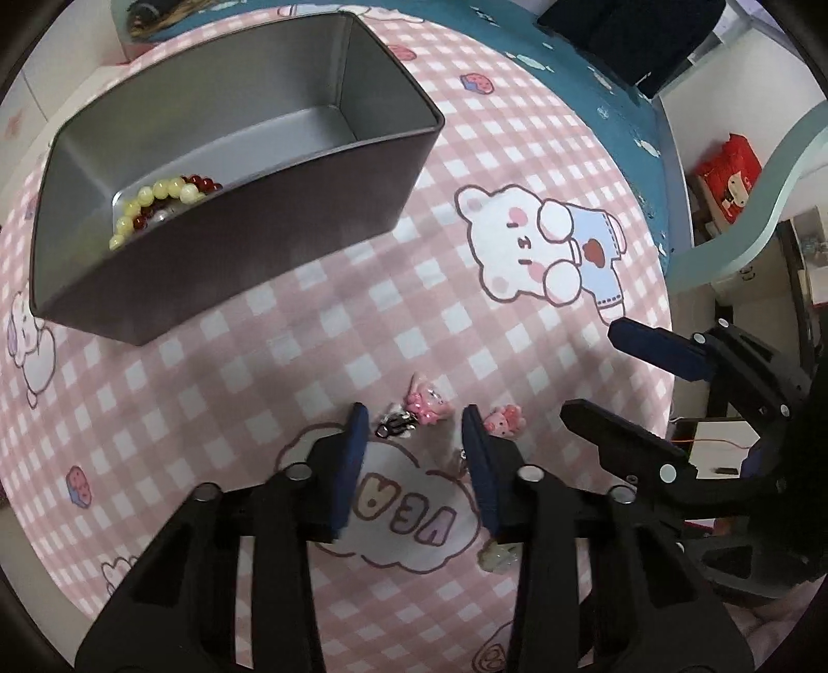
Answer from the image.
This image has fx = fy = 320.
1. will need to grip the pink charm at pixel (424, 400), how wide is it
1.4 cm
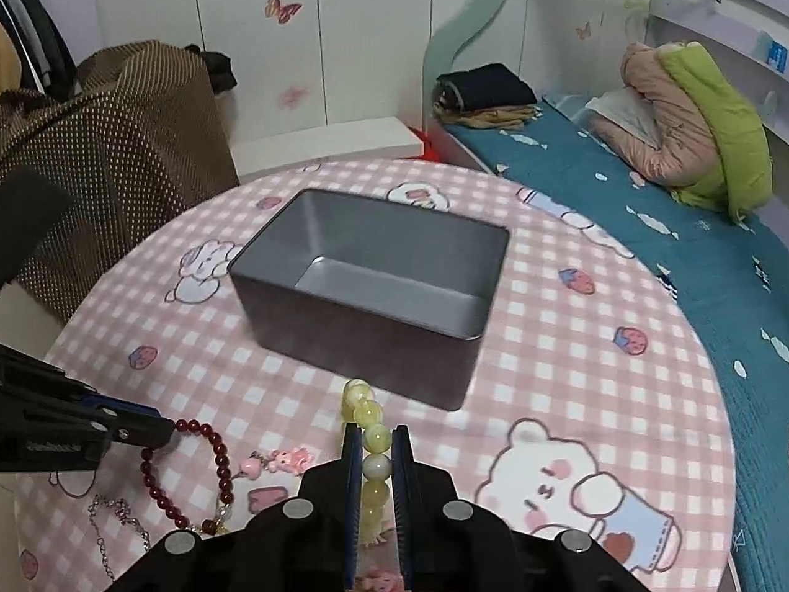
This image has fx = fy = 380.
2. will need to grip the grey metal box, how wide is it
11.4 cm
